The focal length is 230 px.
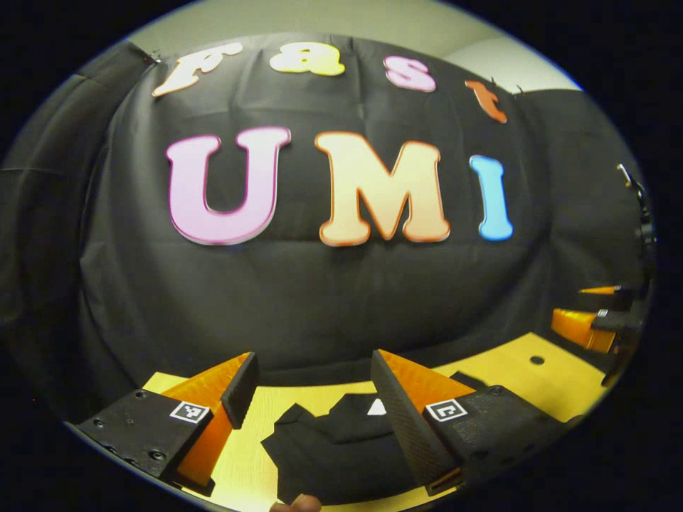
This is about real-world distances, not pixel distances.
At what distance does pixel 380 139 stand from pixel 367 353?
593 mm

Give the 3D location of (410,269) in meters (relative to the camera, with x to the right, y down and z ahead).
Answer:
(0.157, 0.033, 0.498)

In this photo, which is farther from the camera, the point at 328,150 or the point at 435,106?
the point at 435,106

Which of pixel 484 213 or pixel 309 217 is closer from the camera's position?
pixel 309 217

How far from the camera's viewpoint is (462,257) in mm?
524

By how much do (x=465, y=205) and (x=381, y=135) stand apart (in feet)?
0.97

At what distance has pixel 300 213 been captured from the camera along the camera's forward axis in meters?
0.44

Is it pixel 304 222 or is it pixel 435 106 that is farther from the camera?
pixel 435 106

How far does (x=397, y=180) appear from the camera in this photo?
481mm

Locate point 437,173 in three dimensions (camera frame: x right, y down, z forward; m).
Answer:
(0.252, -0.237, 0.508)

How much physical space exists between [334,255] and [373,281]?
107 millimetres

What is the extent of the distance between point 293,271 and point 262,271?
0.207 feet

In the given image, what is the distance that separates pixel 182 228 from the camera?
394 millimetres

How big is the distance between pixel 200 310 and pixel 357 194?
1.490 ft

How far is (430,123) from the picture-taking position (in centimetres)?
51.4

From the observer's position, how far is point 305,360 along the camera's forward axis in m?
0.48

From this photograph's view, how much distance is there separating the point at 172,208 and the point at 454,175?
27.66 inches

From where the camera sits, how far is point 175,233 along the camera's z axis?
393 millimetres

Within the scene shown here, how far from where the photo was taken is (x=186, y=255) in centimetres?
40.1

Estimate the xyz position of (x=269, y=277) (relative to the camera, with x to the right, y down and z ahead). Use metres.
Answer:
(-0.146, 0.050, 0.440)

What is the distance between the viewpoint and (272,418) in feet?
0.94
